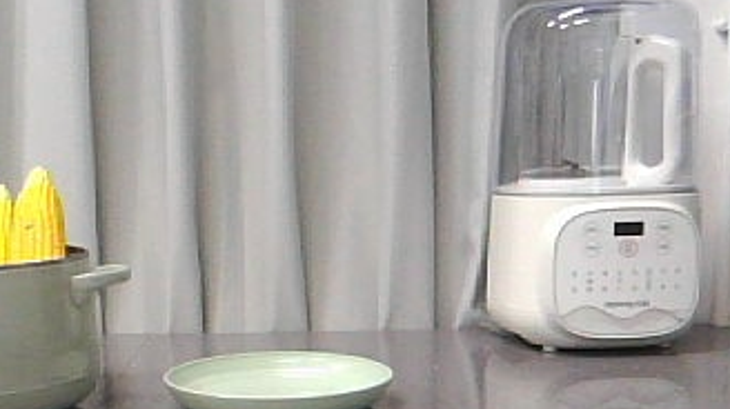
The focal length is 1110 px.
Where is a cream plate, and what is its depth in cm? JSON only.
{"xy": [328, 392], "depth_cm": 88.7}
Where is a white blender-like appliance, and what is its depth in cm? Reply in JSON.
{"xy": [595, 245], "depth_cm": 107.0}
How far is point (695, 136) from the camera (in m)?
1.153
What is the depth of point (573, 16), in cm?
114.3
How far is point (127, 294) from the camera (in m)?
1.326
